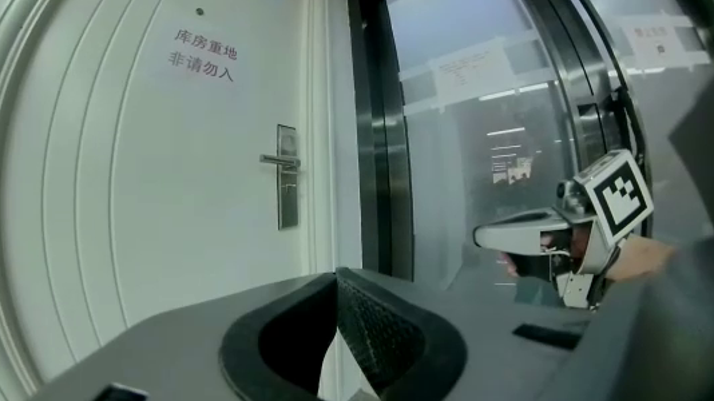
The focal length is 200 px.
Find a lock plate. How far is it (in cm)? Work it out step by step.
Location: (285, 181)
Edges: (288, 127), (288, 227)
Size in the image = 227 − 127 = 100 px
Physical size ≈ 33.3 cm
Depth = focal length × physical size ÷ size in the image = 200 × 33.3 ÷ 100 = 66.6 cm
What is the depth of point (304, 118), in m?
0.698
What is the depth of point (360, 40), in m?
1.000
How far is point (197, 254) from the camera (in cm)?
40.6
